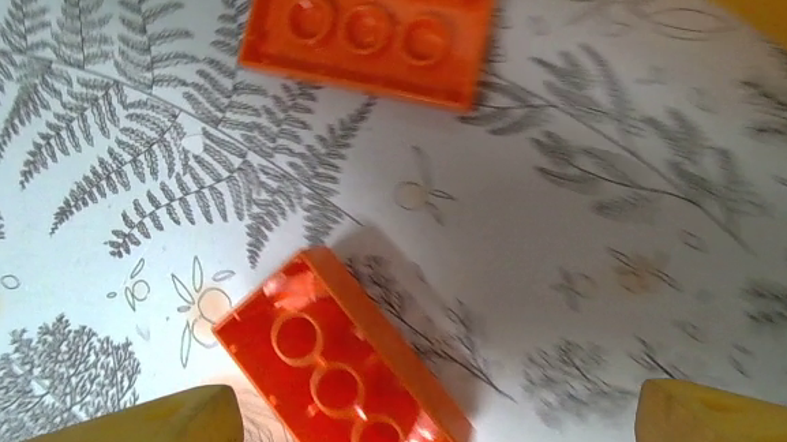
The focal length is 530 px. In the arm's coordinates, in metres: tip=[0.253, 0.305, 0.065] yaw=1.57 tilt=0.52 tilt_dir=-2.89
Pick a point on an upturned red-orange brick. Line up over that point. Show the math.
Upturned red-orange brick: at (344, 389)
Spot straight below the gripper: (464, 346)
Offset right in the picture ≈ -0.029 m
Offset up in the picture ≈ -0.007 m
Picture right, in the arm's axes = (cos(yaw), sin(yaw)) = (cos(1.57), sin(1.57)) = (0.001, 1.000)
Picture up, in the arm's axes = (-sin(yaw), cos(yaw)) = (-1.000, 0.001)
Move = offset right × picture right + offset up × picture up = -0.029 × (0.001, 1.000) + (-0.007) × (-1.000, 0.001) = (0.007, -0.029) m
Goal = tip + move = (0.253, 0.305) + (0.007, -0.029) = (0.260, 0.276) m
Distance to move = √(0.007² + (-0.029)²) = 0.030 m
Already lined up (within 0.02 m)? 0.030 ≥ 0.02, so no
